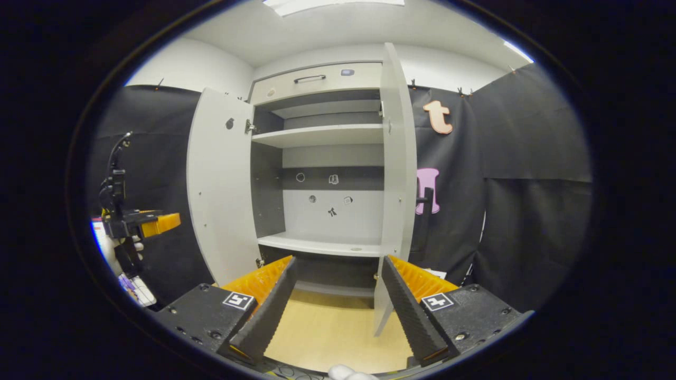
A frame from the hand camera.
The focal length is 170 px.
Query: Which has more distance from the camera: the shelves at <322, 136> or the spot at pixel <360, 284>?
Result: spot at pixel <360, 284>
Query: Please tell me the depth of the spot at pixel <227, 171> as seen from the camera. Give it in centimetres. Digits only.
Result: 46
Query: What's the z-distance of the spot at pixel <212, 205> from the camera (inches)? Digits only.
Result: 16
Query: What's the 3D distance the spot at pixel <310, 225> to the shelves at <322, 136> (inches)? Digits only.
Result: 20
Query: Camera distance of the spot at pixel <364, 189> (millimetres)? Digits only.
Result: 805
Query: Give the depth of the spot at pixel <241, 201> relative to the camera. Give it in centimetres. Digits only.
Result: 53
